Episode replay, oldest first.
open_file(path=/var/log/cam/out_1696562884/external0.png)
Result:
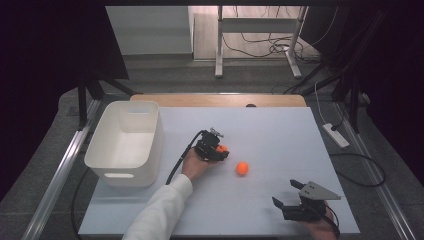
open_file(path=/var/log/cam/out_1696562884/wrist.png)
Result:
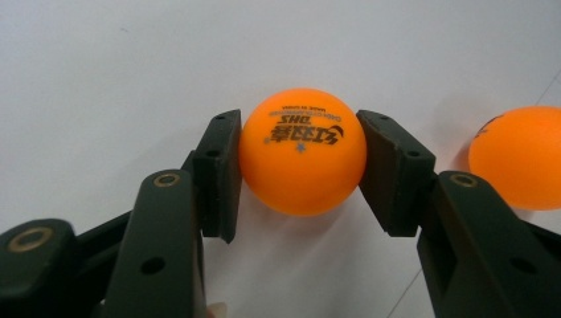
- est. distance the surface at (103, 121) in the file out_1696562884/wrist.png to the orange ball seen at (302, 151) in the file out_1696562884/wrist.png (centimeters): 9
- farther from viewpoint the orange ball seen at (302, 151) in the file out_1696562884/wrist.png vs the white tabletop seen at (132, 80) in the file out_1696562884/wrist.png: white tabletop
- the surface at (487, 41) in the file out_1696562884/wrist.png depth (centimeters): 15
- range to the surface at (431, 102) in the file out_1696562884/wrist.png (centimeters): 14
